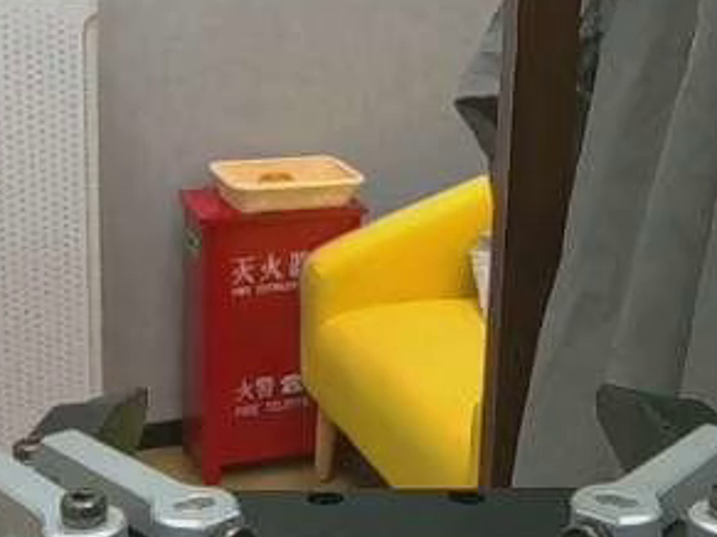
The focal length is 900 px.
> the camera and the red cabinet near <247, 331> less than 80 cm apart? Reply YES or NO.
NO
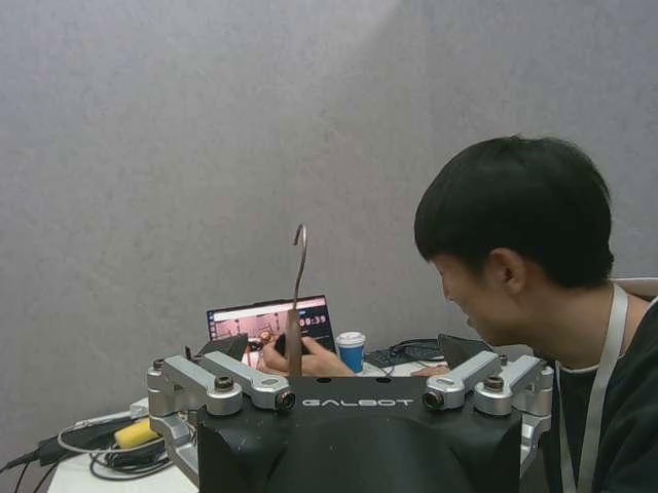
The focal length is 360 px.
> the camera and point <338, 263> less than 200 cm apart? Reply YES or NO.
YES
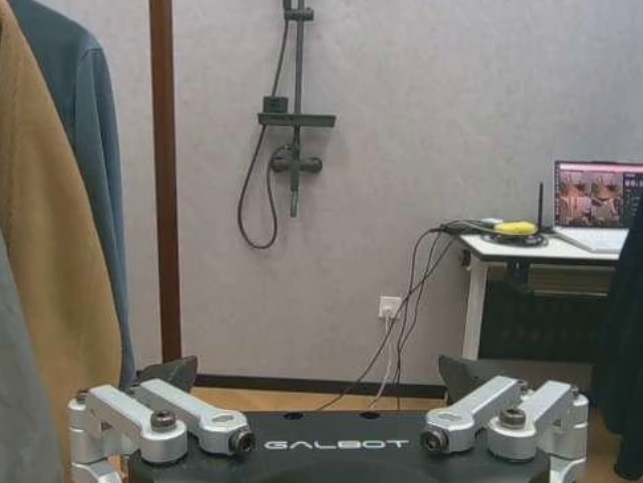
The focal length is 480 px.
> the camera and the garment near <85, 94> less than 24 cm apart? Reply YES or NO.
NO
